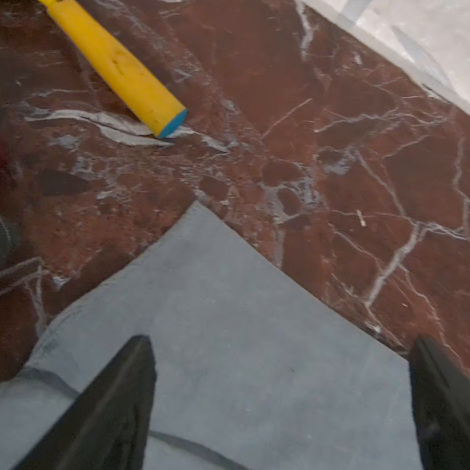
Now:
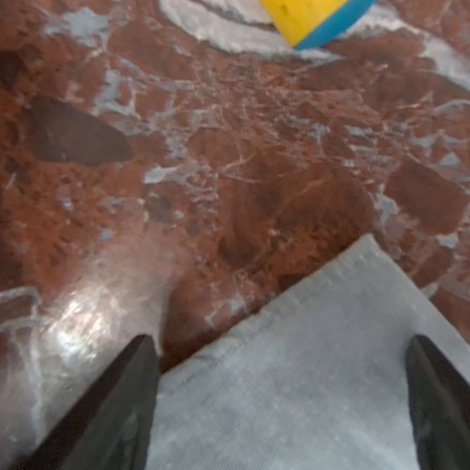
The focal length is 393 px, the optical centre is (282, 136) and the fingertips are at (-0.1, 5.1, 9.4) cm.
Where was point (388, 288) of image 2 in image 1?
[208, 218]
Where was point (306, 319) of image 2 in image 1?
[178, 237]
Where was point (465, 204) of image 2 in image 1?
[228, 188]
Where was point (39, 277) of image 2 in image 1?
[43, 250]
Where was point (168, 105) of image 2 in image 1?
[106, 167]
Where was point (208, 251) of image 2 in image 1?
[128, 223]
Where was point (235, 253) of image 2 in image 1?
[141, 222]
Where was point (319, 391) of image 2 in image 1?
[187, 262]
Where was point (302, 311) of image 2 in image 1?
[176, 234]
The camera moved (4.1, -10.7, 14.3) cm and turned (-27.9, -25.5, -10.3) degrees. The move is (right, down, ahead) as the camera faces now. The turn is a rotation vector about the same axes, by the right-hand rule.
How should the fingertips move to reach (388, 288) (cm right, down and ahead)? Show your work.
Match in image 1: (208, 218)
Lens distortion: small
With the camera's turn undone = (208, 218) rotated by (27.9, 25.5, 10.3) degrees = (393, 21)
Parallax in y = 21 - 288 = -267 px
Pixels from centre = 21 - 136 = -115 px
Depth = (focal length * move down - pixels from centre * move ahead) / parallax = (393 * (-10.7) - (-115) * 14.3) / (-267) = (-4205.1 - (-1644.5)) / (-267) = -2560.6 / (-267) = 9.6 cm
Right of the camera: about 2.6 cm
Down from the camera: about 3.5 cm
Offset = (right, down, depth) - fingertips = (2.6, 3.5, 9.6) - (-0.1, 5.1, 9.4) = (2.7, -1.6, 0.2) cm
If I closed now, would that point be between the fingertips? maybe
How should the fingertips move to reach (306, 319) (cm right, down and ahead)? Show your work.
Match in image 1: (178, 237)
Lens distortion: small
With the camera's turn undone = (178, 237) rotated by (27.9, 25.5, 10.3) degrees = (360, 36)
Parallax in y = 36 - 319 = -283 px
Pixels from centre = 36 - 136 = -100 px
Depth = (focal length * move down - pixels from centre * move ahead) / parallax = (393 * (-10.7) - (-100) * 14.3) / (-283) = (-4205.1 - (-1430)) / (-283) = -2775.1 / (-283) = 9.8 cm
Right of the camera: about 0.6 cm
Down from the camera: about 4.3 cm
Offset = (right, down, depth) - fingertips = (0.6, 4.3, 9.8) - (-0.1, 5.1, 9.4) = (0.7, -0.8, 0.4) cm
If I closed now, would that point be between the fingertips? maybe
